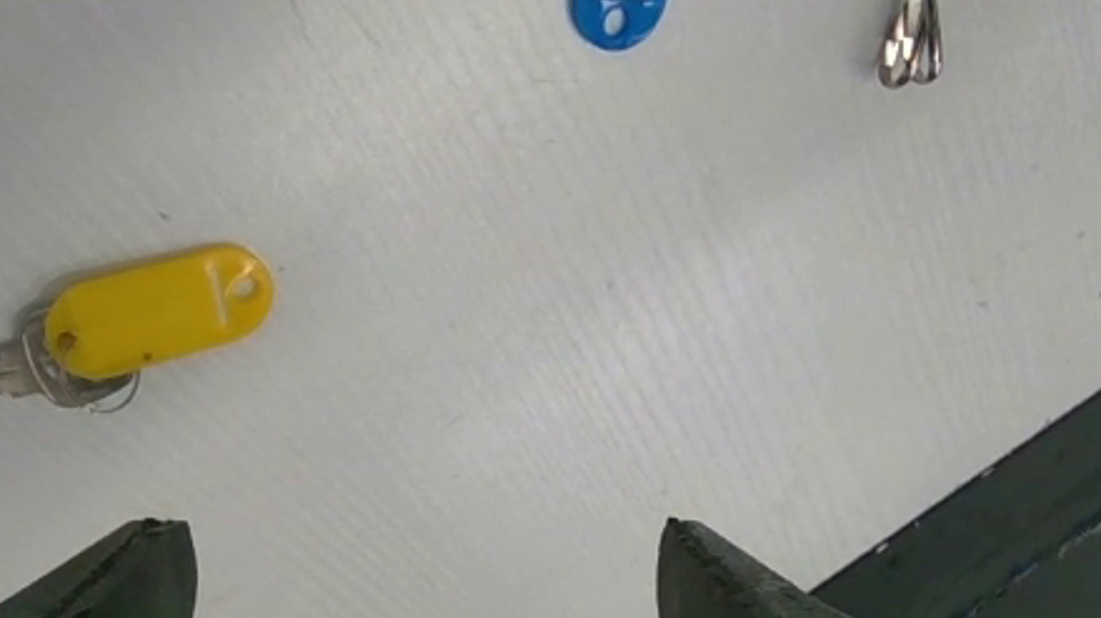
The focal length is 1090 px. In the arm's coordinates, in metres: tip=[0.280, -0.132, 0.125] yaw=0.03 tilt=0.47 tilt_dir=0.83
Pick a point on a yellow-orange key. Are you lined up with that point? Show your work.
Yellow-orange key: at (163, 309)
Spot straight below the gripper: (265, 253)
Offset right in the image: about -0.023 m
Offset up in the image: about -0.008 m
Image right, in the arm's axes = (cos(yaw), sin(yaw)) = (cos(0.03), sin(0.03)) = (1.000, 0.030)
Image up, in the arm's axes = (-sin(yaw), cos(yaw)) = (-0.030, 1.000)
Move = offset right * image right + offset up * image up = -0.023 * (1.000, 0.030) + (-0.008) * (-0.030, 1.000) = (-0.023, -0.009) m
New position = tip + move = (0.280, -0.132) + (-0.023, -0.009) = (0.257, -0.141) m
Distance to move = sqrt((-0.023)^2 + (-0.009)^2) = 0.025 m
Lined up (within 0.02 m)? 0.025 >= 0.02, so no
